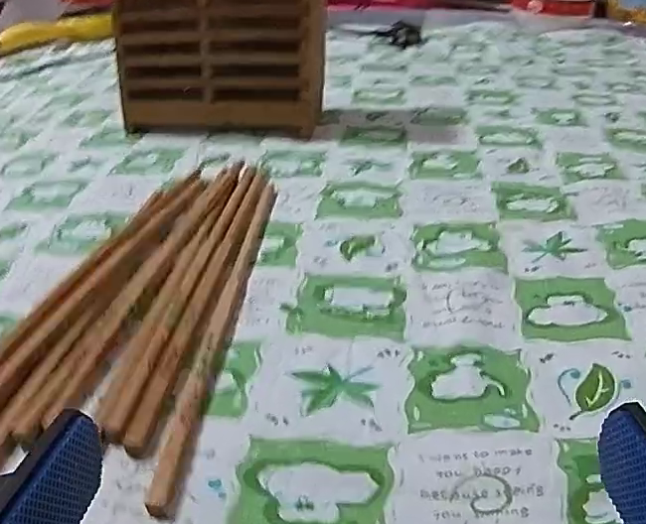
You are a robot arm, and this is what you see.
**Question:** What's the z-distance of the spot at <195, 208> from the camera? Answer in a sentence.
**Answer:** That's 31.4 cm.

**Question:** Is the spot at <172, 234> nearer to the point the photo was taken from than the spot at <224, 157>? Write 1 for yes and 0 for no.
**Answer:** 1

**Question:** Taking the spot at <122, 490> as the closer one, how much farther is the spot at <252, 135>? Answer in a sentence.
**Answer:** My estimate is 24.8 cm.

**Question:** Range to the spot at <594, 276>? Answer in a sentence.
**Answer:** The depth is 25.5 cm.

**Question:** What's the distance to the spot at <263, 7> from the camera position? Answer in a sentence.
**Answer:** Its depth is about 37.2 cm.

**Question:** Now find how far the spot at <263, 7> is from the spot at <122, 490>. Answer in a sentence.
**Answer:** It's about 31.2 cm.

